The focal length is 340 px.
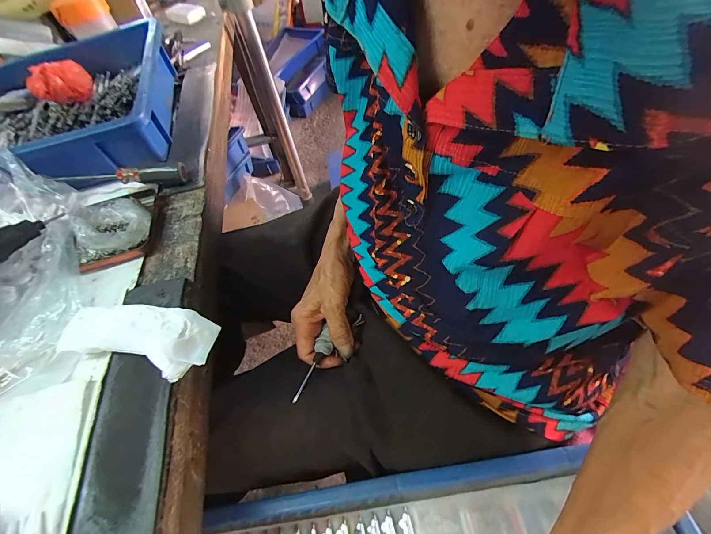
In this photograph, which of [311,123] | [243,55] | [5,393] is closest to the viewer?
[5,393]

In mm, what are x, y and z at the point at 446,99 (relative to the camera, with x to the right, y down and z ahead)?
(45, -83, 168)

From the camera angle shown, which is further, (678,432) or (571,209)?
(678,432)

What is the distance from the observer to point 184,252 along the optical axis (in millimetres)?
353

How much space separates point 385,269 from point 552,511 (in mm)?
282

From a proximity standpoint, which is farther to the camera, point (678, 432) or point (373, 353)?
point (373, 353)

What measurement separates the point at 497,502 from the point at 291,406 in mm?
223

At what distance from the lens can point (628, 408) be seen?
23.0 cm

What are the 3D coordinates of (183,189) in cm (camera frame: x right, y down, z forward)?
(-21.1, -9.5, 41.4)

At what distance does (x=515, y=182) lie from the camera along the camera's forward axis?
17.8 centimetres

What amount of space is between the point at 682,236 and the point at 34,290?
50.8cm

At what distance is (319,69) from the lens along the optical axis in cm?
170.6

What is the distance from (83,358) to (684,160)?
0.421m

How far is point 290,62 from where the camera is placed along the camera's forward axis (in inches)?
67.28

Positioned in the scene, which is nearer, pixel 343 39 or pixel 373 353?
pixel 343 39

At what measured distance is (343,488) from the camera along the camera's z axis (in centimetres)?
29.5

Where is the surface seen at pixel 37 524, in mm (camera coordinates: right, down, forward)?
(-210, 170, 223)

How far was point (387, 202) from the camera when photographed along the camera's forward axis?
0.270m

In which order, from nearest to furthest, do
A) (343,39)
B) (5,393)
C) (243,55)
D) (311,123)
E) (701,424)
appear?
(701,424) < (343,39) < (5,393) < (243,55) < (311,123)

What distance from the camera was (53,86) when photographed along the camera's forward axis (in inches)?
18.54

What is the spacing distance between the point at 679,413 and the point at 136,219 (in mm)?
483

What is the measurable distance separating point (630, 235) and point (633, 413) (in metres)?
0.137

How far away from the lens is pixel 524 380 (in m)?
0.279
